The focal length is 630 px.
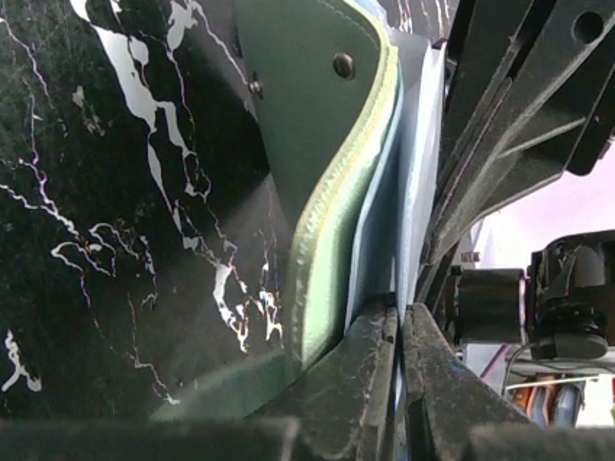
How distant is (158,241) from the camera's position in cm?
19.4

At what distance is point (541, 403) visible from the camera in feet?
2.560

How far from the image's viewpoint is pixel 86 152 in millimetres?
170

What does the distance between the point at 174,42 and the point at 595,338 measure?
1.159 feet

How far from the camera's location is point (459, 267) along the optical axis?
503 millimetres

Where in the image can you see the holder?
[324, 129]

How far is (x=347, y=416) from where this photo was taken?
79mm

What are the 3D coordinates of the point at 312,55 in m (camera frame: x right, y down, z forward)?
(0.002, -0.046, 0.168)

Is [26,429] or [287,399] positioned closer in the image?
[26,429]

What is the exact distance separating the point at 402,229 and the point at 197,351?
105 mm

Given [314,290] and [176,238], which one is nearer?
[314,290]

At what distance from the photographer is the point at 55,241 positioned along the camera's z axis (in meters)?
0.160

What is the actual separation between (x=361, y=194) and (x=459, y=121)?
2.97 inches

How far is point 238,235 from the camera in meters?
0.234

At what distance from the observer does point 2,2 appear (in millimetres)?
150

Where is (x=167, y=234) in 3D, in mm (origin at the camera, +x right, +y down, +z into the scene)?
(-41, 1, 198)

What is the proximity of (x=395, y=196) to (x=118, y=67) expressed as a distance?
97 millimetres

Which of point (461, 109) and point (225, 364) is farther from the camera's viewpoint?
point (225, 364)
